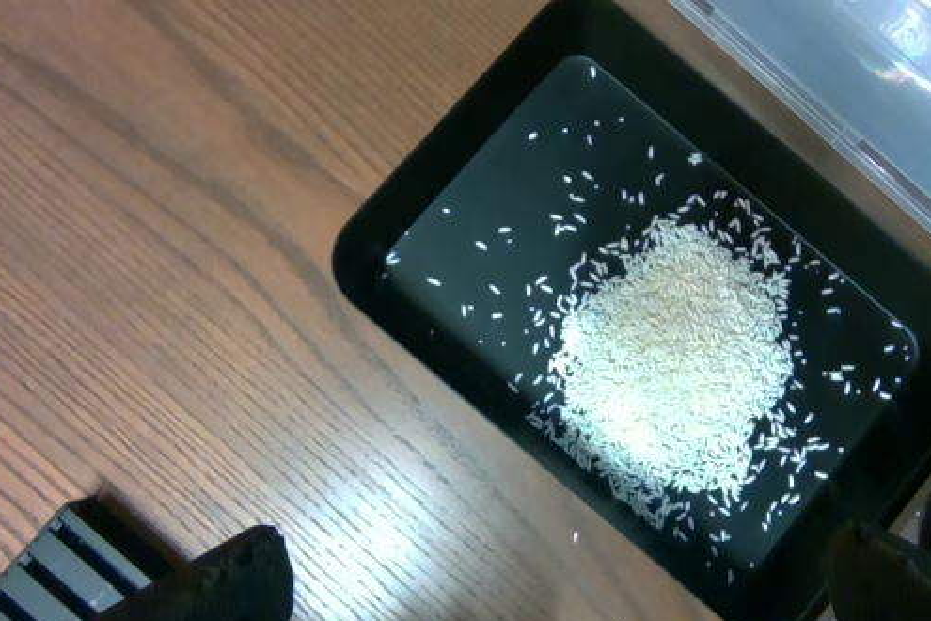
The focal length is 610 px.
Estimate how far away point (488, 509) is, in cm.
30.6
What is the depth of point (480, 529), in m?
0.306
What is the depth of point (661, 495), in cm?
30.8
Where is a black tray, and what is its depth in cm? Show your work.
Pixel: (582, 68)
Edges: (445, 119), (898, 507)
Apparent span = sqrt((898 - 445)**2 + (507 - 119)**2) = 596 px
True span ~ 28.6 cm
Depth = focal length * true span / apparent span = 610 * 28.6 / 596 = 29.3 cm
